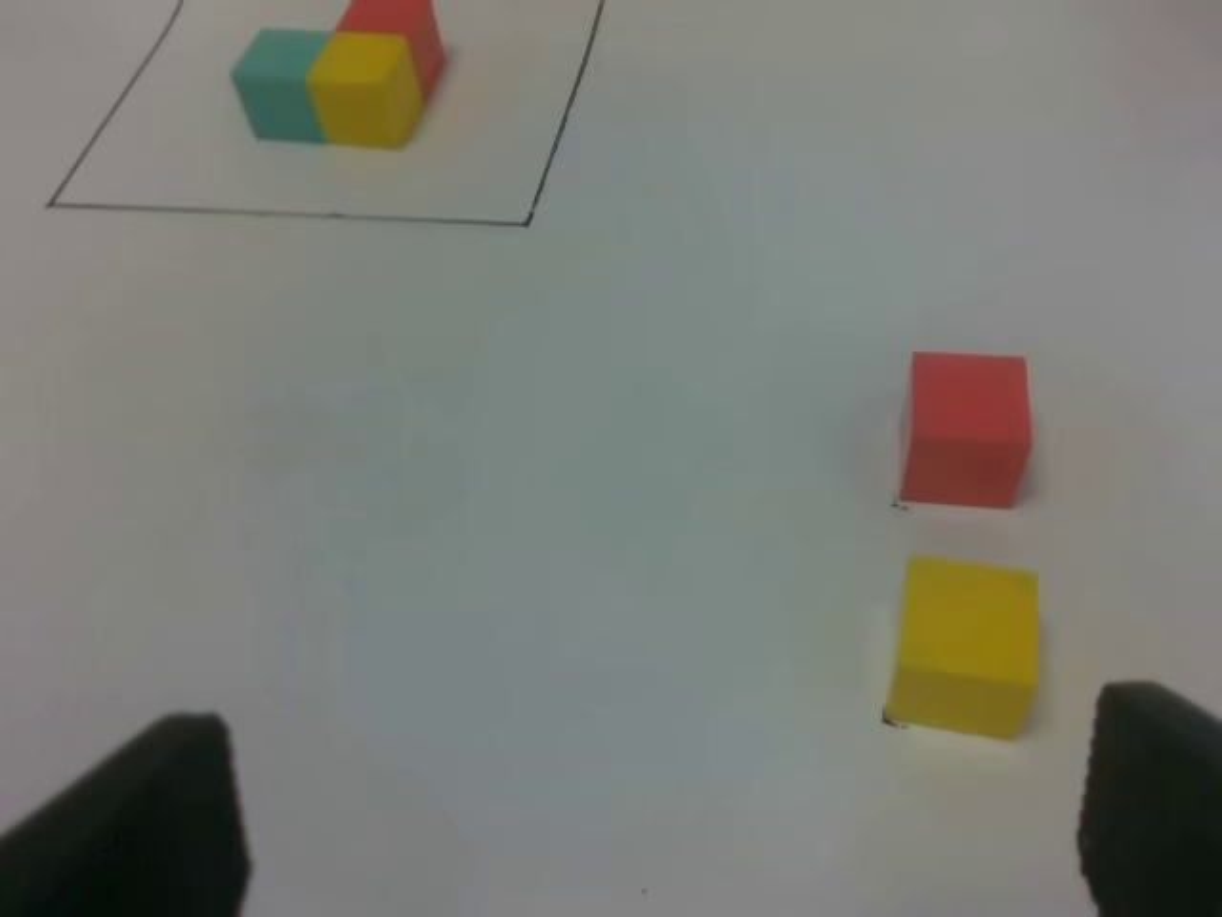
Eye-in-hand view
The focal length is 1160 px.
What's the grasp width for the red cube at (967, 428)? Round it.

~4cm

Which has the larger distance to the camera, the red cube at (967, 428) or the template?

the template

